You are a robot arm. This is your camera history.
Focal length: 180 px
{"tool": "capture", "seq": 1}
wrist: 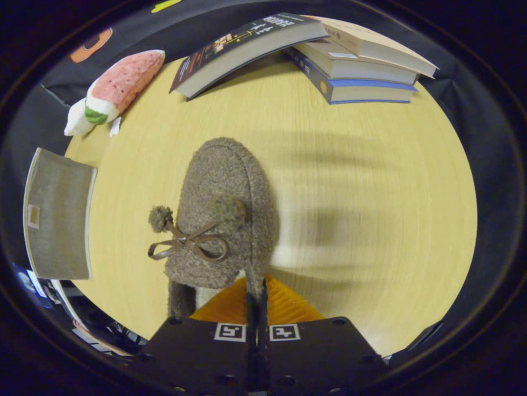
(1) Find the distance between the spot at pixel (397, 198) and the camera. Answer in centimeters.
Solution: 16.3 cm
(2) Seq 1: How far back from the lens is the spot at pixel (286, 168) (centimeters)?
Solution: 18.8 cm
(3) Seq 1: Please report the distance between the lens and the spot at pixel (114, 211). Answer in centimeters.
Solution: 20.6 cm
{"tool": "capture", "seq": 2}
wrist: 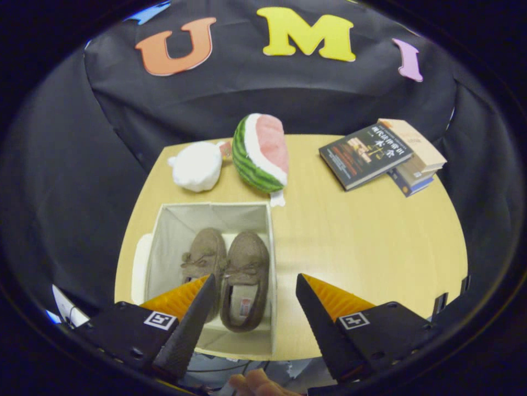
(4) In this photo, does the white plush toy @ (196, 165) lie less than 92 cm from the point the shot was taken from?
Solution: yes
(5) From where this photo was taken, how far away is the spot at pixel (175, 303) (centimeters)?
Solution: 8.5 cm
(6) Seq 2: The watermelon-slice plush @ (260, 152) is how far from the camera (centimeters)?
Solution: 40.1 cm
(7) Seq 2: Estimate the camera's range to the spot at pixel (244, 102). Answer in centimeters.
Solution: 60.3 cm
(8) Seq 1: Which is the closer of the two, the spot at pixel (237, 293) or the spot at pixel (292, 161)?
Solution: the spot at pixel (237, 293)
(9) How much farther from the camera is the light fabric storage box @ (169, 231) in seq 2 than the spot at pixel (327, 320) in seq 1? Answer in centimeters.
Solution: 21.6 cm
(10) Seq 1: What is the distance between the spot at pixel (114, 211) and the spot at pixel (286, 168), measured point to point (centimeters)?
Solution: 27.1 cm
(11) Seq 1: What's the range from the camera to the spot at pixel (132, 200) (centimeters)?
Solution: 20.5 cm
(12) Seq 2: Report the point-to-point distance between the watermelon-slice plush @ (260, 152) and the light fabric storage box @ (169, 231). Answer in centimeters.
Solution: 27.9 cm
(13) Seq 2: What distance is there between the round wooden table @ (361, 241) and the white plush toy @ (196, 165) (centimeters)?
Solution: 46.4 cm
